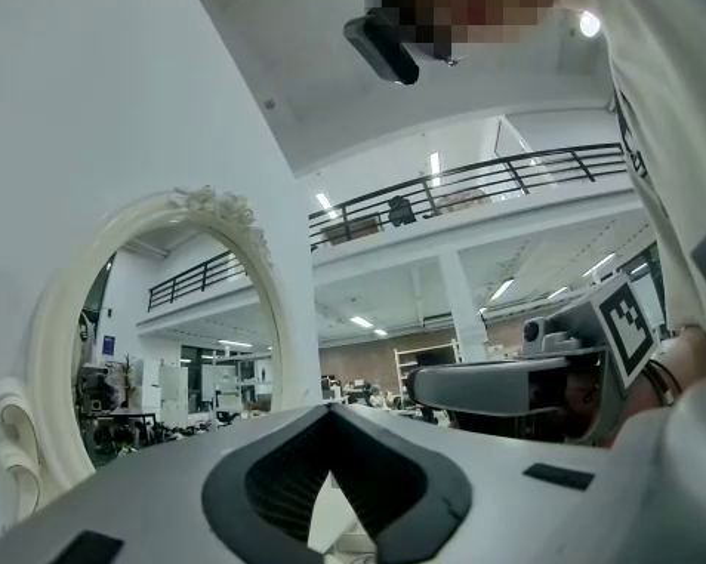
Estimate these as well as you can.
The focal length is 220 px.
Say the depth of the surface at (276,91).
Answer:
About 3.080 m from the camera.
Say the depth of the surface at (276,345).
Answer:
About 0.563 m from the camera.
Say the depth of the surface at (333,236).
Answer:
About 3.394 m from the camera.
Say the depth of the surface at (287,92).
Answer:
About 3.143 m from the camera.
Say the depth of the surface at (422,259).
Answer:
About 2.727 m from the camera.
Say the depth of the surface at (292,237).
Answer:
About 0.789 m from the camera.
